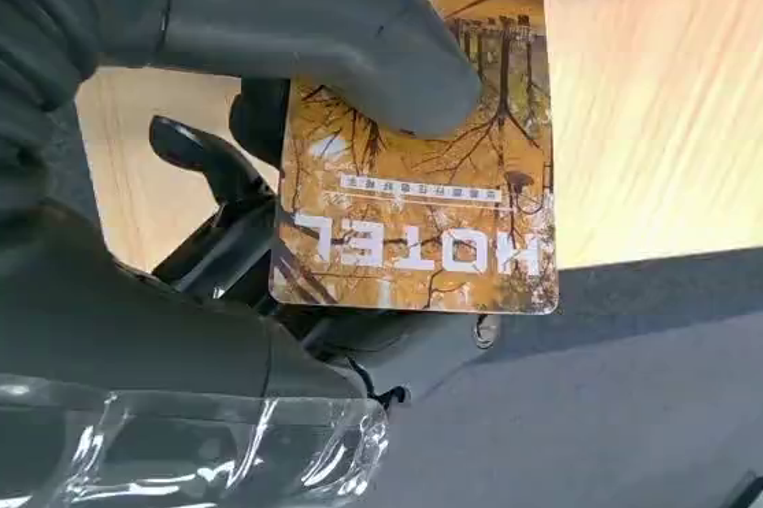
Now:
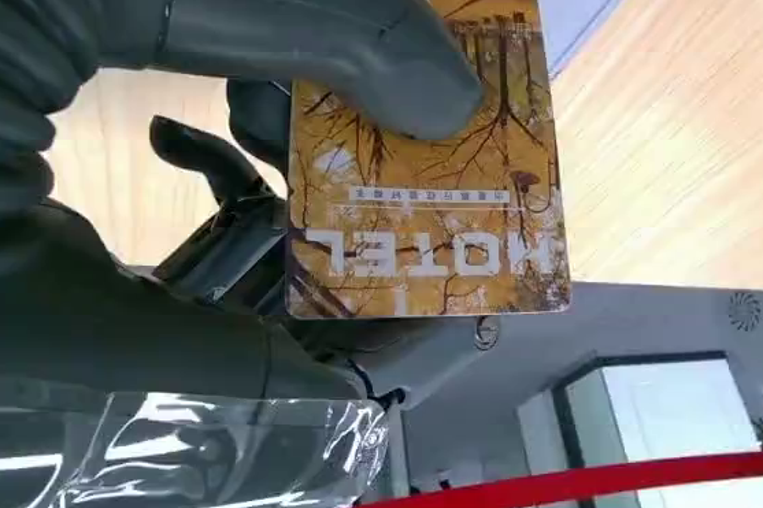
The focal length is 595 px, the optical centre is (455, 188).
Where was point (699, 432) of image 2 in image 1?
out of view
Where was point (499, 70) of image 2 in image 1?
moved
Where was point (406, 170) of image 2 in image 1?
moved
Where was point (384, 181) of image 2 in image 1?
moved
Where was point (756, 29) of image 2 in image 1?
out of view
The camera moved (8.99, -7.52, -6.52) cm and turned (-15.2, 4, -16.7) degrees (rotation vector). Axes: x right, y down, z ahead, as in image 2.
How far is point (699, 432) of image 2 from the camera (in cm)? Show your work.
Match in image 1: out of view, so can't triangulate
Estimated depth ≈ 335.5 cm
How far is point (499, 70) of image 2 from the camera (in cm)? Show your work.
Match in image 1: it moved, so can't triangulate
Estimated depth ≈ 12.4 cm
